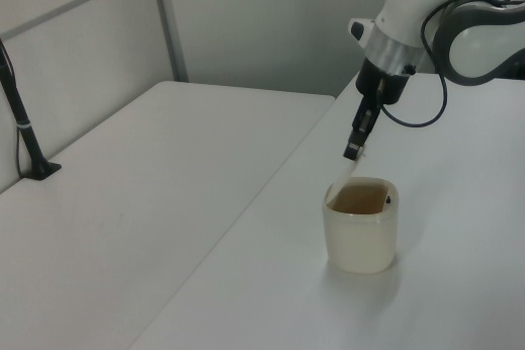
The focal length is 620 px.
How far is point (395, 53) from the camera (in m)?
0.89
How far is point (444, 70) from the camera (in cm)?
81.7
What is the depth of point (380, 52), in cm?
89.6
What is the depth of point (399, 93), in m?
0.95
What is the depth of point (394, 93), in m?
0.94
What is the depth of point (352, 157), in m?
1.05
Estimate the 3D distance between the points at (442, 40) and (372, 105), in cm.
18.3
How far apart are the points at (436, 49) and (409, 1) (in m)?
0.09
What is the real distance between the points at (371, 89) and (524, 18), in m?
0.25
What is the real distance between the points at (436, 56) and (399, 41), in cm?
9.1
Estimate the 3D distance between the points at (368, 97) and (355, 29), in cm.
10.6
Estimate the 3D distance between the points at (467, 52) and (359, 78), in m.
0.21
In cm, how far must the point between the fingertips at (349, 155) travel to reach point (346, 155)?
1.4
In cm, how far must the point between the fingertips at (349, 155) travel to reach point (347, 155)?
1.4
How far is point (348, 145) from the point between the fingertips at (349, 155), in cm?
2.5
